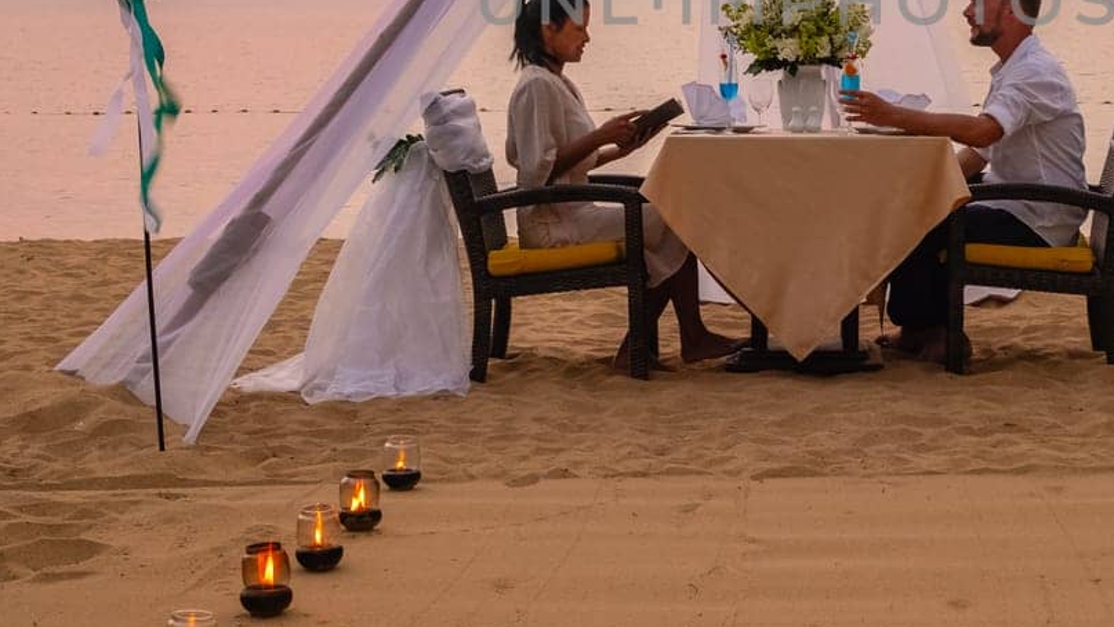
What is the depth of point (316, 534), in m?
4.504
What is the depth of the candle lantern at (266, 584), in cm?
414.8
